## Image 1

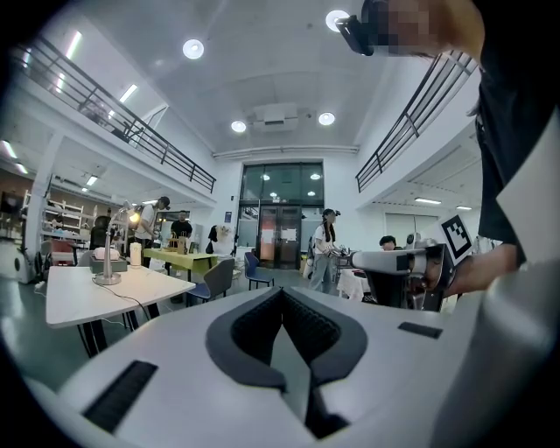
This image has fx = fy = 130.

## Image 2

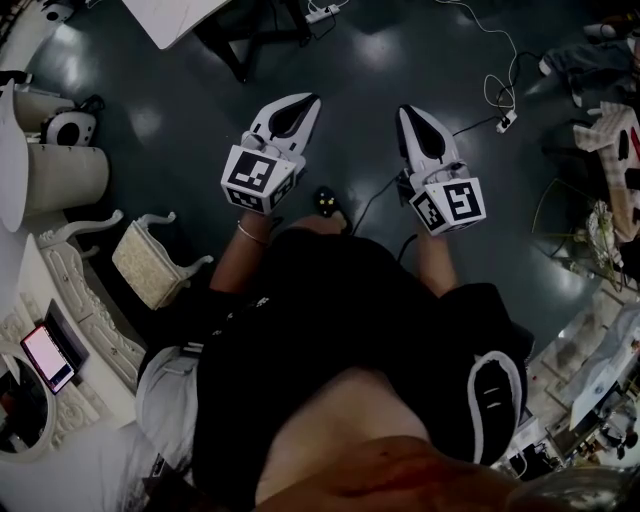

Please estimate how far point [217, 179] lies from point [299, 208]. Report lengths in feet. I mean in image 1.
Approx. 12.6 feet.
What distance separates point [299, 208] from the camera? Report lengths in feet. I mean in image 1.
Approx. 17.0 feet.
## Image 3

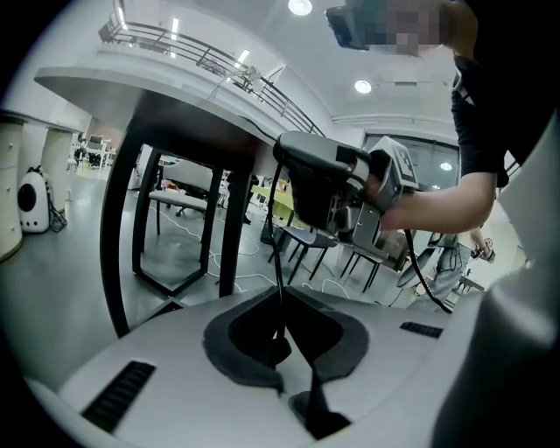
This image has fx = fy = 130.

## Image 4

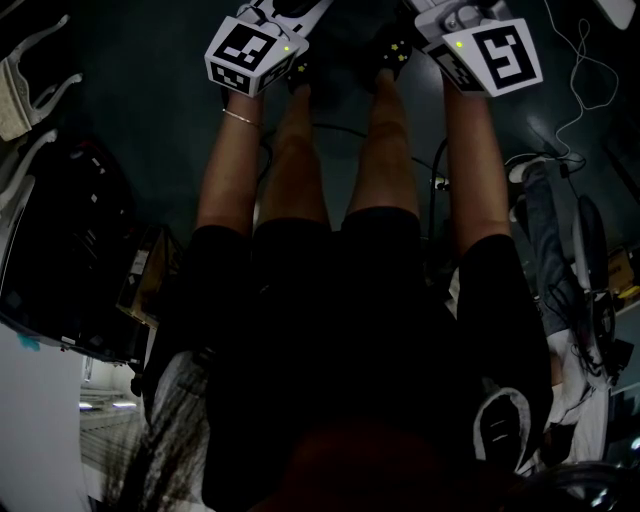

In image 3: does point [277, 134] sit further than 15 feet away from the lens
No.
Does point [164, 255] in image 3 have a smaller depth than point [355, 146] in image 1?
Yes.
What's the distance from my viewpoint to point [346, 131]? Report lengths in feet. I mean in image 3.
Approx. 14.6 feet.
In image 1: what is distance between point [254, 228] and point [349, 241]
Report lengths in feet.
Approx. 11.9 feet.
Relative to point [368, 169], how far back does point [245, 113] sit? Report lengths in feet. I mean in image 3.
Approx. 7.9 feet.
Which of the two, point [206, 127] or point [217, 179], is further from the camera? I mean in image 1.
Point [217, 179].
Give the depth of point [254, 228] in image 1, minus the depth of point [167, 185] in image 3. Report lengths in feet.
8.6 feet.
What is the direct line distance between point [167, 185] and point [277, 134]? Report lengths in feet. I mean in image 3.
Approx. 10.3 feet.
